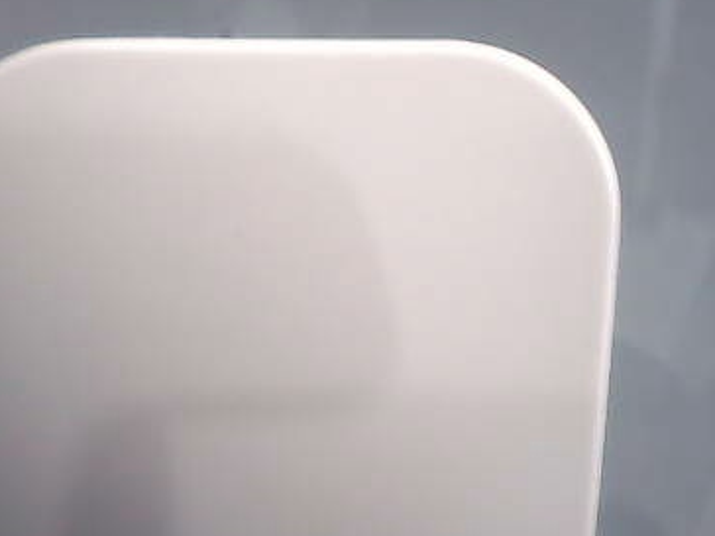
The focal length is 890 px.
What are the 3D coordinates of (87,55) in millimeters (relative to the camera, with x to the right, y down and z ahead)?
(-23, -18, 76)

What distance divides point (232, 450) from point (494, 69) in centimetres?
4.2

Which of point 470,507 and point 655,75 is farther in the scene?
point 655,75

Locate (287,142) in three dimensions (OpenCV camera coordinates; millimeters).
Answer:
(-6, -11, 78)

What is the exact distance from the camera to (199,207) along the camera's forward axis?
7.9 cm

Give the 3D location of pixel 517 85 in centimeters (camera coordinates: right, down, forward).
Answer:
(1.4, -1.6, 7.8)

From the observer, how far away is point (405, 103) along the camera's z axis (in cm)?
7.8

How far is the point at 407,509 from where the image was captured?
0.284 feet

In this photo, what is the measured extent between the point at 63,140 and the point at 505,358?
0.144ft

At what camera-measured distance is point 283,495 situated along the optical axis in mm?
86

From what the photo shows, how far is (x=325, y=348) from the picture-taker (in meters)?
0.083

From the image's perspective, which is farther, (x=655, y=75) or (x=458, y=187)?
(x=655, y=75)

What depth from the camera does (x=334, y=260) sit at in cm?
8.1

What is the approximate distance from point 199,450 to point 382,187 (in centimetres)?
3.0

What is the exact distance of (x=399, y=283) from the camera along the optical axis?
3.20 inches

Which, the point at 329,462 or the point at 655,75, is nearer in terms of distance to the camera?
the point at 329,462

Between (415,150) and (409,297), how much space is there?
1.3 cm

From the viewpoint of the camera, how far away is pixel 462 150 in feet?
0.259

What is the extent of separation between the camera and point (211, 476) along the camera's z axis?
0.085 m
